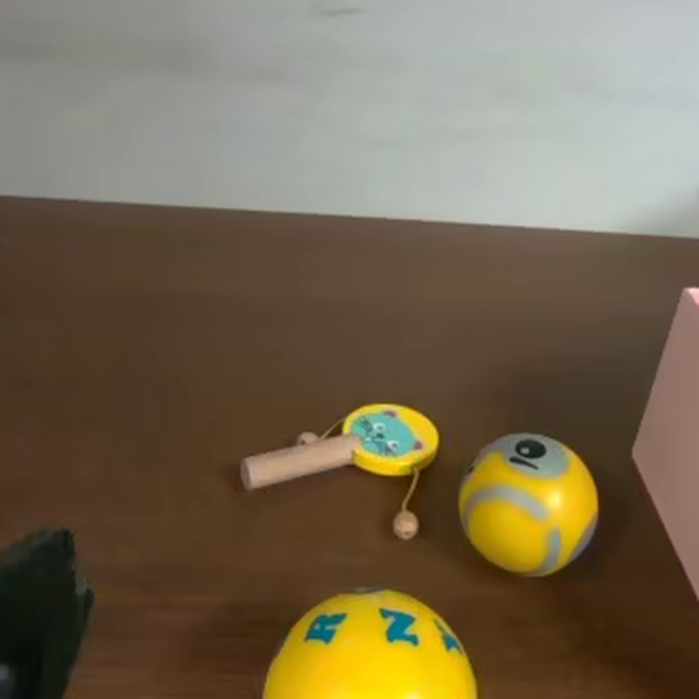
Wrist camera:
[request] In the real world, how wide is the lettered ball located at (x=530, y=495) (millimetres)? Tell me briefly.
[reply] I'd put it at 56 mm.
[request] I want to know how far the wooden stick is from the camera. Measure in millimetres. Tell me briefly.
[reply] The wooden stick sits about 325 mm away.
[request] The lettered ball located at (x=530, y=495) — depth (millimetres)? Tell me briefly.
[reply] Roughly 273 mm from the viewpoint.
